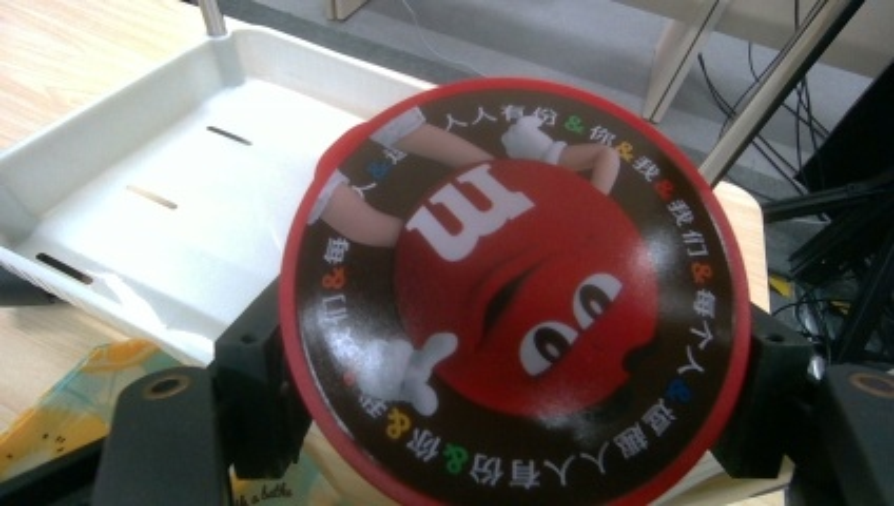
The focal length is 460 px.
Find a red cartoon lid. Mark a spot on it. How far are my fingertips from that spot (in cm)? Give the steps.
Where the fingertips would meet: pixel (482, 279), depth ≈ 11.2 cm
Red cartoon lid: pixel (513, 300), depth ≈ 7.0 cm
Forward = object depth - fingertip depth = 7.0 - 11.2 = -4.2 cm
Right of the fingertips ≈ 0.1 cm
Down from the fingertips ≈ 0.1 cm
Total distance = √(forward² + right² + down²) = √((-4.2)² + 0.1² + 0.1²) = 4.2 cm
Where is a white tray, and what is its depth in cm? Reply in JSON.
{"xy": [152, 188], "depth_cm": 26.2}
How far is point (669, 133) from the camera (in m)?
1.47
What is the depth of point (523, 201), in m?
0.07
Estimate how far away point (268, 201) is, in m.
0.27
